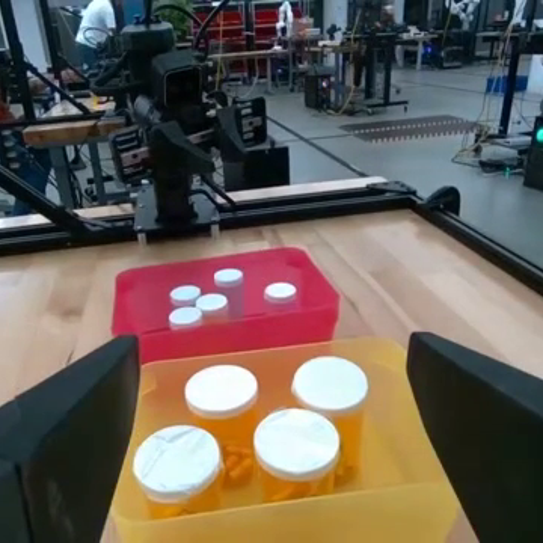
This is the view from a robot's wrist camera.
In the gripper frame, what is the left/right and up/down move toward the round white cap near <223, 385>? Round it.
You'd move 2 cm left and 12 cm down.
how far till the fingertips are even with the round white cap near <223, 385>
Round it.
The round white cap near <223, 385>: 17 cm.
